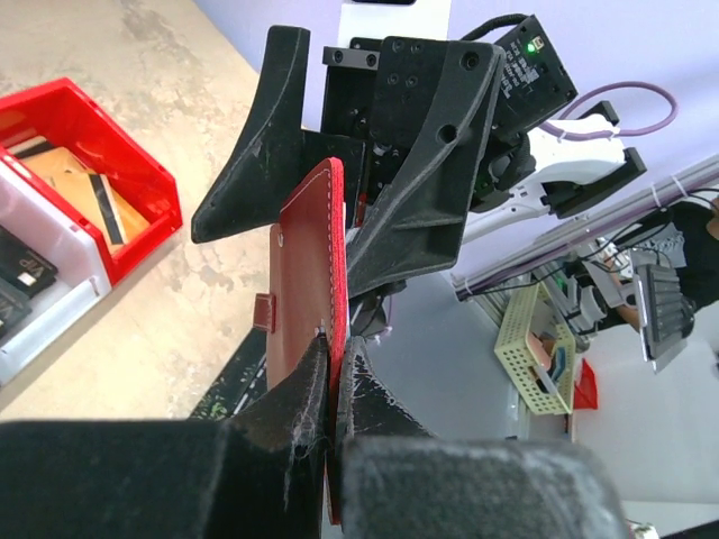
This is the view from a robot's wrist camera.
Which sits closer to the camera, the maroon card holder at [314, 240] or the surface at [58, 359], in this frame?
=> I'd say the maroon card holder at [314, 240].
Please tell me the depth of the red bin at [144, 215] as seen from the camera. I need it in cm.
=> Its depth is about 50.6 centimetres.
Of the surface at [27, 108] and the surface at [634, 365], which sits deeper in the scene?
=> Looks like the surface at [634, 365].
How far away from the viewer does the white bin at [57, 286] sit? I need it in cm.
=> Around 41.1 centimetres.
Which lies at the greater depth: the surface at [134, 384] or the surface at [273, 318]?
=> The surface at [134, 384], by depth.
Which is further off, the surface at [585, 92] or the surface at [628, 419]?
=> My answer is the surface at [628, 419].
